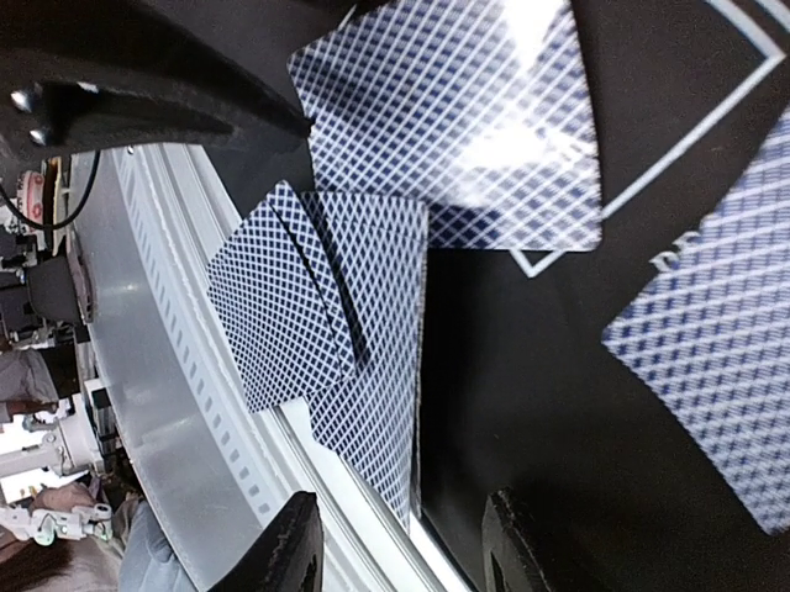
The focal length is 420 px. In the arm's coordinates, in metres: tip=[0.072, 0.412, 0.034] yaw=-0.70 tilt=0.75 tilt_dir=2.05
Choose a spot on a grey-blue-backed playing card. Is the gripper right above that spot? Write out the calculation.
Grey-blue-backed playing card: pixel (704, 336)
Where the gripper would land: (454, 469)
Error right in the picture ≈ 0.057 m
Error up in the picture ≈ 0.047 m
Picture right, in the arm's axes = (cos(yaw), sin(yaw)) = (cos(-0.70), sin(-0.70)) = (0.765, -0.644)
Picture up, in the arm's axes = (-sin(yaw), cos(yaw)) = (0.644, 0.765)
Move = error right · picture right + error up · picture up = 0.057 · (0.765, -0.644) + 0.047 · (0.644, 0.765) = (0.074, -0.001) m
Target = tip + move = (0.072, 0.412) + (0.074, -0.001) = (0.146, 0.411) m
Distance to move = √(0.074² + (-0.001)²) = 0.074 m
Lined up (within 0.02 m)? 0.074 ≥ 0.02, so no
